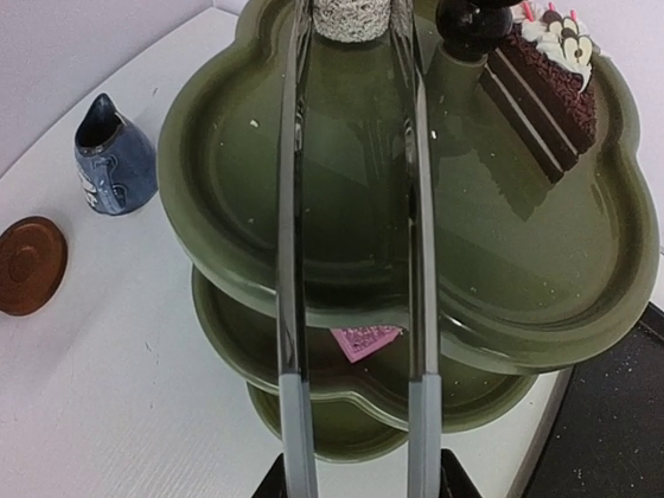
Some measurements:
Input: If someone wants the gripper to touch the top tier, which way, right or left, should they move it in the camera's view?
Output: Right.
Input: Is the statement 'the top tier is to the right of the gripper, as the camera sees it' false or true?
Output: True.
